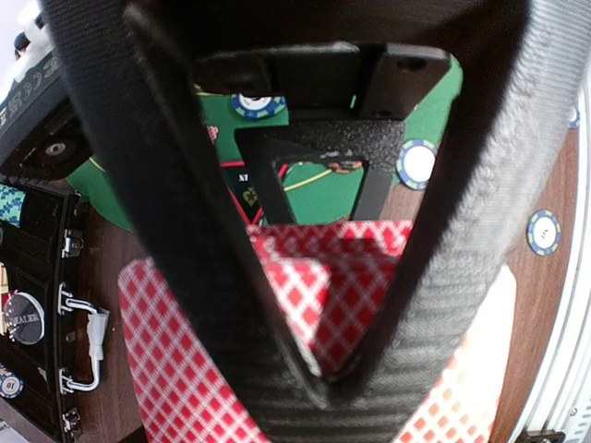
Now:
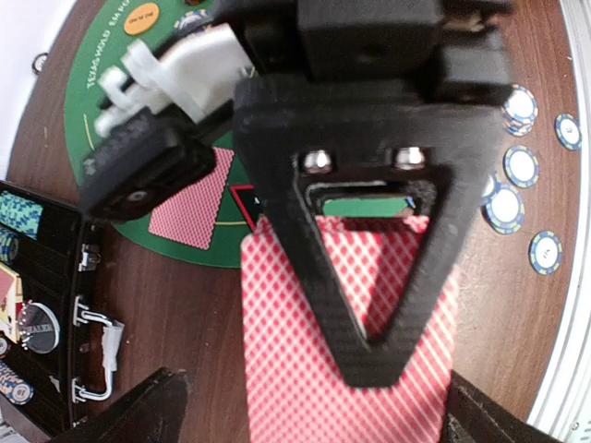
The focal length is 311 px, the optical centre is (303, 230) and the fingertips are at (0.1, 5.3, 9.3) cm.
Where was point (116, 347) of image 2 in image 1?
[102, 335]
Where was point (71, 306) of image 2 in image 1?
[55, 294]
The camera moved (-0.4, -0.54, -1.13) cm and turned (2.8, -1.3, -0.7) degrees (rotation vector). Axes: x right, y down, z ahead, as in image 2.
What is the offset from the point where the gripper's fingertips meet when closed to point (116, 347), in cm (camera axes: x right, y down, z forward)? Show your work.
Same point in image 1: (102, 335)
Lens distortion: too large to triangulate
Depth ≈ 25.5 cm
Right of the camera ≈ -18.5 cm
Down from the camera ≈ 11.5 cm
Offset = (right, down, depth) − fingertips = (-18.5, 11.5, 25.5) − (0.1, 5.3, 9.3) = (-18.6, 6.2, 16.2) cm
Between the fingers? no
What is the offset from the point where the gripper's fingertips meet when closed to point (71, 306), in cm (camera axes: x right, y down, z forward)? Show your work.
Same point in image 1: (55, 294)
Lens distortion: too large to triangulate
Depth ≈ 23.7 cm
Right of the camera ≈ -22.5 cm
Down from the camera ≈ 7.3 cm
Offset = (right, down, depth) − fingertips = (-22.5, 7.3, 23.7) − (0.1, 5.3, 9.3) = (-22.6, 2.0, 14.4) cm
Between the fingers? no
